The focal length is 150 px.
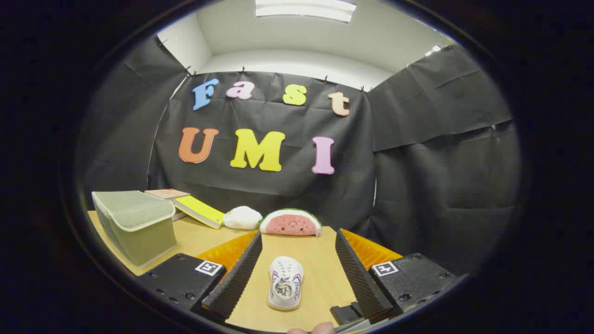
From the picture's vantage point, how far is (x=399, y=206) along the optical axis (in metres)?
0.77

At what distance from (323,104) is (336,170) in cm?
63.6

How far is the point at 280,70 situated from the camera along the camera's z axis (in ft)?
3.67

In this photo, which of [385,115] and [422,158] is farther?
[385,115]

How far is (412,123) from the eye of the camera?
28.47 inches

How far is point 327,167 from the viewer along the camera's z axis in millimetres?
1037

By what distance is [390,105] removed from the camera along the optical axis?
0.91 metres

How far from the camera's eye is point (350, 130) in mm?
1090

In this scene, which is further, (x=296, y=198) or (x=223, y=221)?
(x=296, y=198)

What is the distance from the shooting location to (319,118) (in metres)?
1.09

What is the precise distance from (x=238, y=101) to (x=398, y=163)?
1297 millimetres

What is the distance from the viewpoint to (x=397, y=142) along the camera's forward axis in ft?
2.82

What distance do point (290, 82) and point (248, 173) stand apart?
3.153ft

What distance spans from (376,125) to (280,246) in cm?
118.7

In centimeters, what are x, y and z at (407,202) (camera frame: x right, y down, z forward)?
(64.6, 22.3, 72.3)

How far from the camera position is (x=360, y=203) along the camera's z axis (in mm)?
1018

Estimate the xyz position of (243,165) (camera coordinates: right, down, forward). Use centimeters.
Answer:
(-38.3, -3.7, 94.8)

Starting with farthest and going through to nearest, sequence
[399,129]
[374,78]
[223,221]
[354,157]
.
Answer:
[374,78]
[354,157]
[399,129]
[223,221]

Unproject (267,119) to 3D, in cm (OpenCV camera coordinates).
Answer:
(-24.8, -42.8, 102.3)

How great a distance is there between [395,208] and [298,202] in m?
0.66

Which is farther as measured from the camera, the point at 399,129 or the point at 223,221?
the point at 399,129

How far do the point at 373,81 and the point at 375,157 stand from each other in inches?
43.29

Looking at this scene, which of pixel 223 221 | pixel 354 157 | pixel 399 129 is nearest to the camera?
pixel 223 221
